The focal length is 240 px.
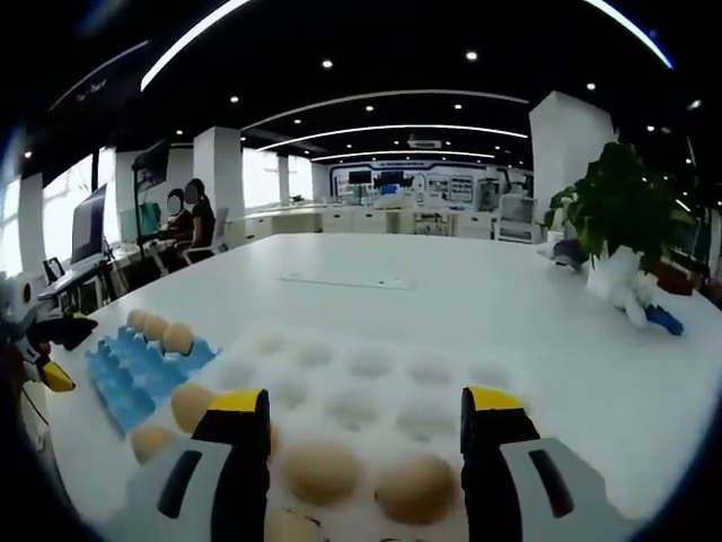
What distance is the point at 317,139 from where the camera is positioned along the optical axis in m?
5.35

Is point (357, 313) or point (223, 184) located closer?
point (357, 313)

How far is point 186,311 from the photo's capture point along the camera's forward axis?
0.36 m

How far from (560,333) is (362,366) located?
11.61 inches

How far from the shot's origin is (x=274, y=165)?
5645mm

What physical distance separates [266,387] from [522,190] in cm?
727.9

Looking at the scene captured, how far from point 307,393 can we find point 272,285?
0.36m

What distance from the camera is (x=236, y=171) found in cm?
390.3

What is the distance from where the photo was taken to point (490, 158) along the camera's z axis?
522.4 cm

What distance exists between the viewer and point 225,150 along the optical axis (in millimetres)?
3455

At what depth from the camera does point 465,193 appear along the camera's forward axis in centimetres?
579.1

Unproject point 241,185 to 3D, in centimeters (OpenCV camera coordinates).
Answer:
(-252.7, -195.1, 417.3)

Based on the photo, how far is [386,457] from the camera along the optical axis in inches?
4.40

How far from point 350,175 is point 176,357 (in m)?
6.12

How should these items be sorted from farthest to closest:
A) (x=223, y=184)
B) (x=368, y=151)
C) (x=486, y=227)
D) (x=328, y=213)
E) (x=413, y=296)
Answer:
(x=368, y=151) > (x=223, y=184) > (x=328, y=213) > (x=486, y=227) > (x=413, y=296)

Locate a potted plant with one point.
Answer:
[615, 215]

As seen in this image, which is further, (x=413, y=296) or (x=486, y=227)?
(x=486, y=227)

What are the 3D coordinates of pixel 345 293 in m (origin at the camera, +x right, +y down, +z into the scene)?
(-0.034, 0.023, 0.434)
